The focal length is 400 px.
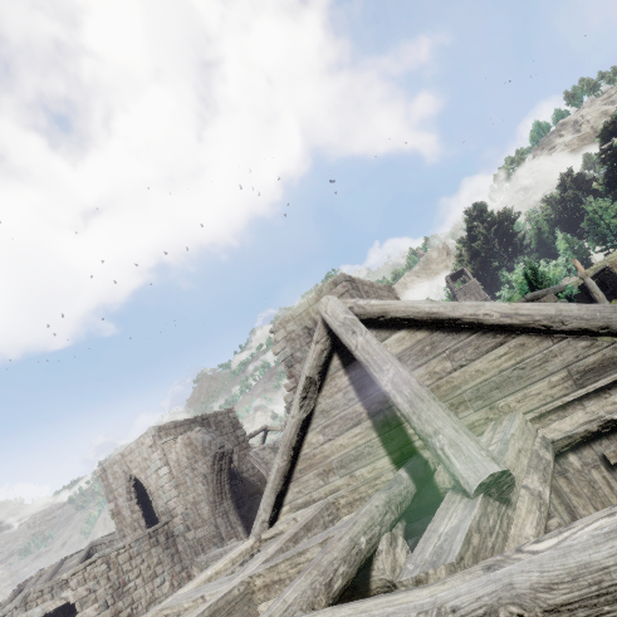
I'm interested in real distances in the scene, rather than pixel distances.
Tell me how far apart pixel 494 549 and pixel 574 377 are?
357 centimetres

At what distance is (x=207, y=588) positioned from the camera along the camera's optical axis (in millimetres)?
6084

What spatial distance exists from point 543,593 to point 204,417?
78.3 feet

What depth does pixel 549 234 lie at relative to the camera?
53808 mm

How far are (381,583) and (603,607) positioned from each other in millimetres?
3238

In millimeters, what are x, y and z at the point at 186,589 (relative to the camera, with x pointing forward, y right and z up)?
(6875, -2126, -4980)

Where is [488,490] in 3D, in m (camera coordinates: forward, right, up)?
(3.21, 1.53, -1.56)

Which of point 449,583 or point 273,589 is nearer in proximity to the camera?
point 449,583

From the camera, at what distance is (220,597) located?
5.08 metres

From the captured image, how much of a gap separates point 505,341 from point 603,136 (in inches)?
1763

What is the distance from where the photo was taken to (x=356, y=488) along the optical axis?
7160 mm

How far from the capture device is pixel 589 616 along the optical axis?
5.37ft

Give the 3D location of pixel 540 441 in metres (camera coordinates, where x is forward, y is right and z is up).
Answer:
(5.33, 3.30, -1.90)

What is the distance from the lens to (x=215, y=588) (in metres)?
5.86

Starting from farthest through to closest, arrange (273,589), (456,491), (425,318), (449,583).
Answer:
(425,318), (273,589), (456,491), (449,583)

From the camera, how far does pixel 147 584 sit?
17.7 meters

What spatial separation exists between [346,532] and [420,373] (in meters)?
3.14

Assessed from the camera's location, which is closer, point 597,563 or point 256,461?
point 597,563

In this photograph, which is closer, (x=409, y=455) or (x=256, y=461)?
(x=409, y=455)

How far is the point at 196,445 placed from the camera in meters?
19.9

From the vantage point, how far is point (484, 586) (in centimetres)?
192

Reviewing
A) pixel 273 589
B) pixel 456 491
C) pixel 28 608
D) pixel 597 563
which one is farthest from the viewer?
pixel 28 608

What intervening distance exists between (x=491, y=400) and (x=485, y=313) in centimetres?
137
